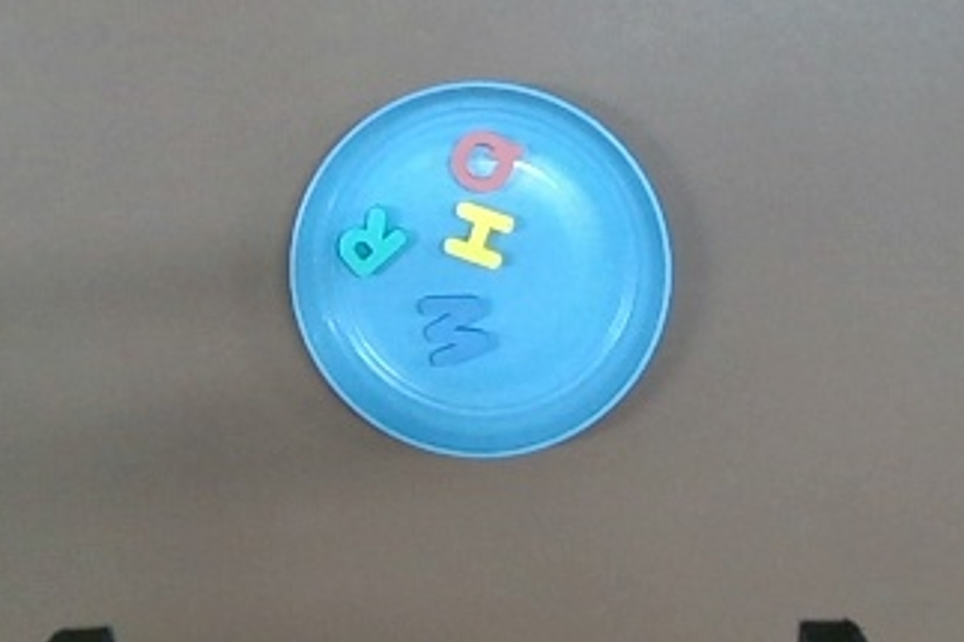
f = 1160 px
How wide is the blue plate at <592, 365> from the gripper's point of view?
=> About 20 centimetres.
From the camera, how far is the blue plate at <592, 365>?
=> 62 centimetres, roughly.
